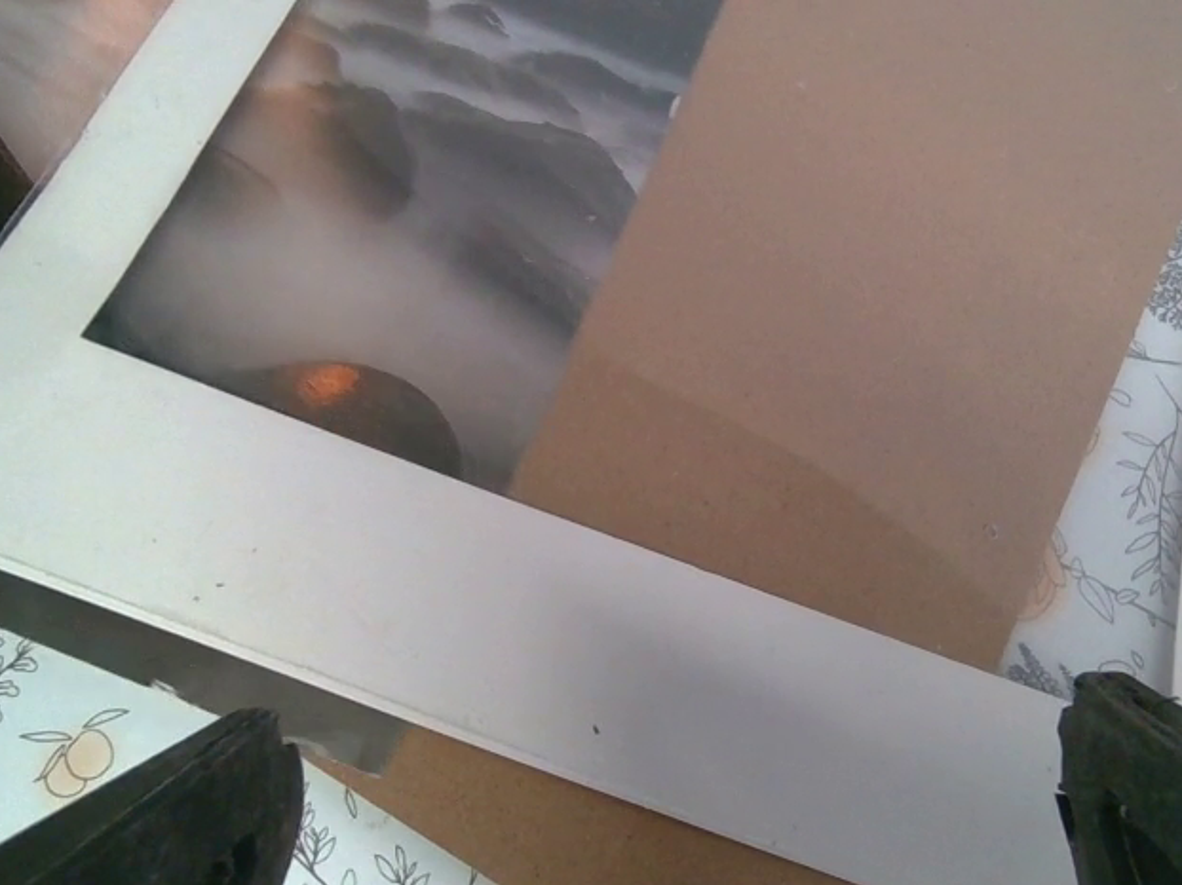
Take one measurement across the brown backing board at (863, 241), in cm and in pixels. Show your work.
True size ≈ 13.0 cm
Opposite edges: (660, 157), (1124, 349)
Size in the image = √((1124 − 660)² + (349 − 157)²) = 502 px
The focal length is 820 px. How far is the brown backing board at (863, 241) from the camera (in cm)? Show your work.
Depth = focal length × true size / size in the image = 820 × 13.0 / 502 = 21.2 cm
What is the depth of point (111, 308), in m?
0.185
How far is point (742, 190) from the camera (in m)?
0.212
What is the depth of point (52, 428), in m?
0.176
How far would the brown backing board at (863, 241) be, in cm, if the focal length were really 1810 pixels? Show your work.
Depth = focal length × true size / size in the image = 1810 × 13.0 / 502 = 46.9 cm
